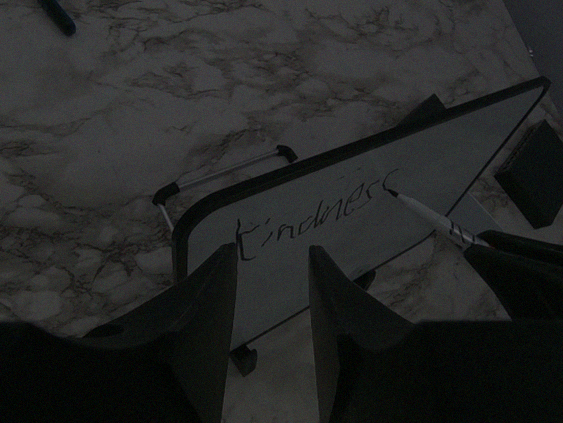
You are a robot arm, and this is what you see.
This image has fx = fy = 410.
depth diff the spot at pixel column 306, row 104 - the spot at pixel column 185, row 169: 8.3 centimeters
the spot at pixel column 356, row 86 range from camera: 50.7 centimeters
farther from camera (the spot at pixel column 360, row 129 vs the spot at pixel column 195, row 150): The spot at pixel column 360, row 129
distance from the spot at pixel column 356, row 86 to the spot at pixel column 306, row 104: 8.5 centimeters
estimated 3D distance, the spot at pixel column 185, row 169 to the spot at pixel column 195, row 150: 2.2 centimeters
